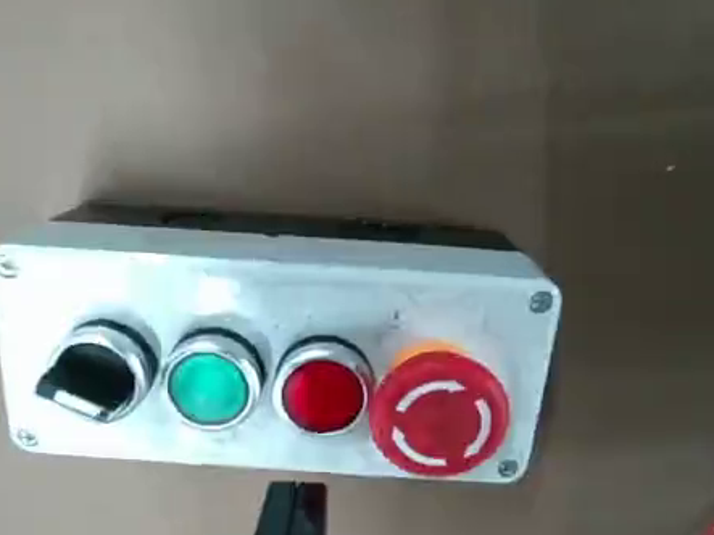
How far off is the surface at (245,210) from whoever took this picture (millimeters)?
242 mm
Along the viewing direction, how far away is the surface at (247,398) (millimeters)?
178 mm
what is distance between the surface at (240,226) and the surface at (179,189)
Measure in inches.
1.2 in
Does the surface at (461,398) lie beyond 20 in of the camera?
no
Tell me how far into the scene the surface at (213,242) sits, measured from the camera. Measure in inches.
7.7 in
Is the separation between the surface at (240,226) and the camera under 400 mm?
yes
